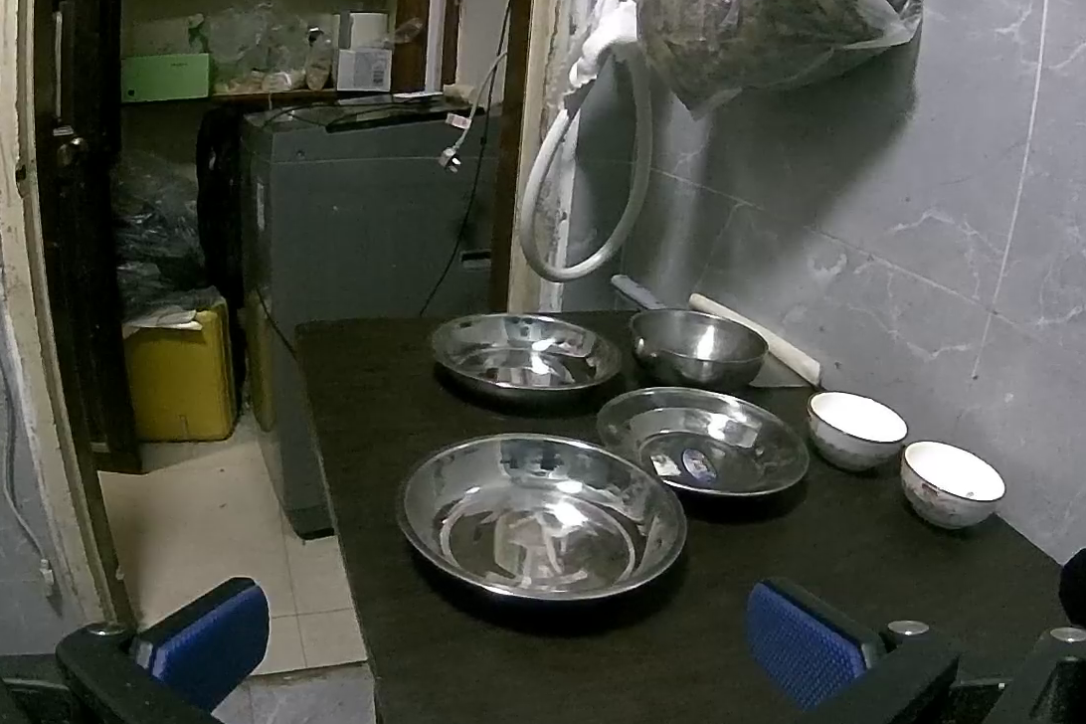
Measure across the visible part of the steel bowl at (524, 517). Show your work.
Actual size ≈ 16.2 cm
Opposite edges: (400, 497), (684, 540)
Size in the image = √((684 − 400)² + (540 − 497)²) = 287 px
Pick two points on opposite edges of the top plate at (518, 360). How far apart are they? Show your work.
Actual size ≈ 15.6 cm
Opposite edges: (434, 355), (620, 364)
Size in the image = √((620 − 434)² + (364 − 355)²) = 186 px
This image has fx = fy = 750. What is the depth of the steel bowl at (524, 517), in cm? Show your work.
Depth = focal length × actual size ÷ size in the image = 750 × 16.2 ÷ 287 = 42.3 cm
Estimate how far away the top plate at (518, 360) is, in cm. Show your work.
Depth = focal length × actual size ÷ size in the image = 750 × 15.6 ÷ 186 = 62.9 cm
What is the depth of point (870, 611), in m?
0.393
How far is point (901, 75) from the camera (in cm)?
53.4
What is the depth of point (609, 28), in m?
0.696
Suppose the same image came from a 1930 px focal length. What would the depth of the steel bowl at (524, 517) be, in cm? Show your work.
Depth = focal length × actual size ÷ size in the image = 1930 × 16.2 ÷ 287 = 108.9 cm
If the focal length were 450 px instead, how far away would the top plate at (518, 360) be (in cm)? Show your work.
Depth = focal length × actual size ÷ size in the image = 450 × 15.6 ÷ 186 = 37.7 cm
